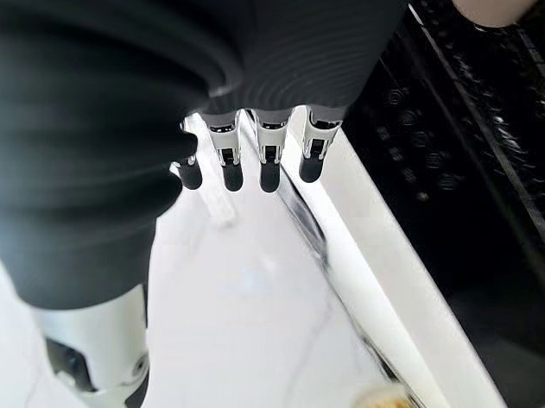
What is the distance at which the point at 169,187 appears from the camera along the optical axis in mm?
63

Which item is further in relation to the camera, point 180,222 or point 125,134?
point 180,222

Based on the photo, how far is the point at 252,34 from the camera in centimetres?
6.3

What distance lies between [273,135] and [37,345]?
729mm

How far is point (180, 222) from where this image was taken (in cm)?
71.6

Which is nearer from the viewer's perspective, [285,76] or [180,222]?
[285,76]

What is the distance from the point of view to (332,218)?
12.41 inches

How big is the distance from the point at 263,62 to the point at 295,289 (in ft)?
2.306

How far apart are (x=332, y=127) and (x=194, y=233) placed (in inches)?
24.78

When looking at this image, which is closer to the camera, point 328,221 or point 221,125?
point 221,125

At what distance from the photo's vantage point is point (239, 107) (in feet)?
0.293

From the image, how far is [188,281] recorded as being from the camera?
68.6cm

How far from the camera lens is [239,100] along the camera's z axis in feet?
0.281

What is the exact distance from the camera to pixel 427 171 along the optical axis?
34.9 centimetres

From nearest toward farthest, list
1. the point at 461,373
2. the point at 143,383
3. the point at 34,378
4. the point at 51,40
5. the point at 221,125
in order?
the point at 51,40
the point at 143,383
the point at 221,125
the point at 461,373
the point at 34,378

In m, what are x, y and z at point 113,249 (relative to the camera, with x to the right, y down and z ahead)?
(-0.033, 0.009, 0.055)

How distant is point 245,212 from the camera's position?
2.466ft

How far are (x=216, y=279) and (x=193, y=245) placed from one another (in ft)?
0.349

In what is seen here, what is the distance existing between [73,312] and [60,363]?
0.053 ft

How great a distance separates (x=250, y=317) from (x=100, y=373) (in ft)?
2.224

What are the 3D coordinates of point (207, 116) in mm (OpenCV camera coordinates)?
(-28, -38, 121)

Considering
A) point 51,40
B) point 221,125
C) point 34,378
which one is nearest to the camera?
point 51,40

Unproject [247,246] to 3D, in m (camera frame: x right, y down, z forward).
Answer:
(-0.068, 0.117, 0.734)
